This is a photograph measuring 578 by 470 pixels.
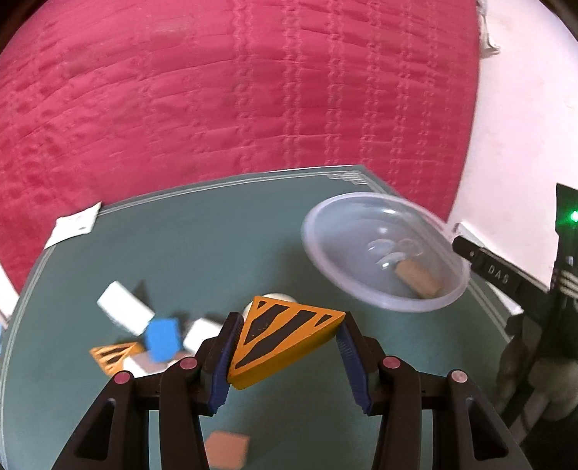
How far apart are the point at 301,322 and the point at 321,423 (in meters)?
0.120

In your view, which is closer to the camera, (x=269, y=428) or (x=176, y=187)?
(x=269, y=428)

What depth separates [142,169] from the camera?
42.8 centimetres

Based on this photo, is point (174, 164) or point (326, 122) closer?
point (174, 164)

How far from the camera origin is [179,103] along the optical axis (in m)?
0.387

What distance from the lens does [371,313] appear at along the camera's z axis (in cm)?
23.0

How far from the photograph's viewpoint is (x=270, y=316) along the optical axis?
99 millimetres

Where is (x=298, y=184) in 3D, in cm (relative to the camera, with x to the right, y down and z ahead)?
(1.8, -10.0, 46.7)

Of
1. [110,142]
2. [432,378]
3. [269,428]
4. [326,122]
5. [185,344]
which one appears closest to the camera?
[432,378]

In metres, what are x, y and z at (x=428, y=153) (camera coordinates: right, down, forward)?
(0.425, -0.259, 0.611)

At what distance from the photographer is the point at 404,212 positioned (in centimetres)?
35.4

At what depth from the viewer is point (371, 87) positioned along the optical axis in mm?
467

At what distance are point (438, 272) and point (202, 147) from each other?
482mm

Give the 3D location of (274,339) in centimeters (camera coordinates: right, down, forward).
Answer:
(-0.6, 4.2, 9.1)

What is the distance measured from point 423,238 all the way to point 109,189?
62.9cm

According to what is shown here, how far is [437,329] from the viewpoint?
0.208m

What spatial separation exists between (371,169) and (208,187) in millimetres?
414

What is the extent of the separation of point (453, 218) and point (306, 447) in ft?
3.242

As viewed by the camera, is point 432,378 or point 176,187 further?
point 176,187

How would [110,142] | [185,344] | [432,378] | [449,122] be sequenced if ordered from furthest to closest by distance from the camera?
[449,122], [110,142], [185,344], [432,378]

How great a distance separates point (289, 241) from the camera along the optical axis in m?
0.324

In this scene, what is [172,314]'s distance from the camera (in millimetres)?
224

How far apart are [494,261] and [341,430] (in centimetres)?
17.7
